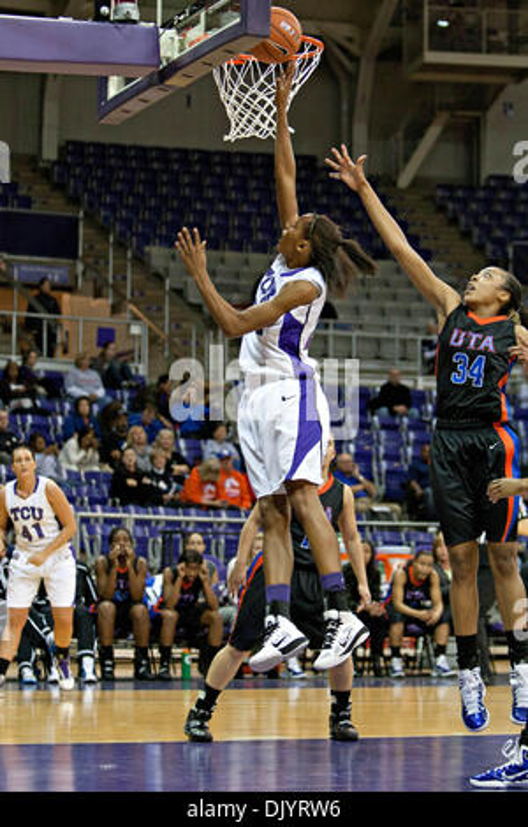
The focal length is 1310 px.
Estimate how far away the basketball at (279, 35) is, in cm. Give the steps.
Endpoints: (290, 11), (266, 63)
Real span ≈ 31.1 cm
Apparent span = sqrt((290 - 266)^2 + (63 - 11)^2) = 57 px
Depth = focal length * real span / apparent span = 1310 * 31.1 / 57 = 714.8 cm
